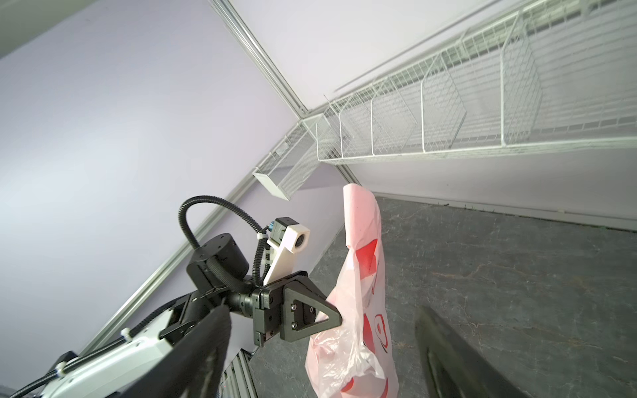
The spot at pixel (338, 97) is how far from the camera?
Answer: About 0.659 m.
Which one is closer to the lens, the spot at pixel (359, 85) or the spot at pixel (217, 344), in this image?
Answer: The spot at pixel (217, 344).
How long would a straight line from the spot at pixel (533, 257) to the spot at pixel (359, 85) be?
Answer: About 0.517 m.
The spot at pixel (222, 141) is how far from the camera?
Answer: About 0.704 m.
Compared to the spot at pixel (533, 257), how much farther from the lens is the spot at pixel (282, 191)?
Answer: About 0.225 m.
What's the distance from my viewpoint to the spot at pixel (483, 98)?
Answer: About 0.417 m.
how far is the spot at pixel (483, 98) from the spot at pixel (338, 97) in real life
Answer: About 0.362 m.
